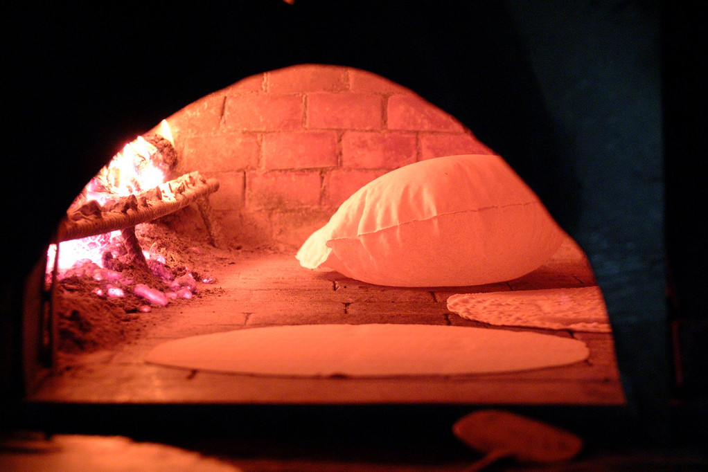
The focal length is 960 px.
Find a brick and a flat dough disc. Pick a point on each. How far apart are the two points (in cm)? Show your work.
Brick: at (397, 312), depth ~ 94.0 cm
Flat dough disc: at (368, 352), depth ~ 79.7 cm
Offset across the image ~ 3.8 cm
Depth offset = 94.0 - 79.7 = 14.3 cm
Total distance = sqrt(offset across the image**2 + depth offset**2) = sqrt(3.8**2 + 14.3**2) = 14.8 cm
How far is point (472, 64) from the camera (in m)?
0.731
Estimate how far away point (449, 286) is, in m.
1.050
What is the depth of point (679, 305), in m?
0.682
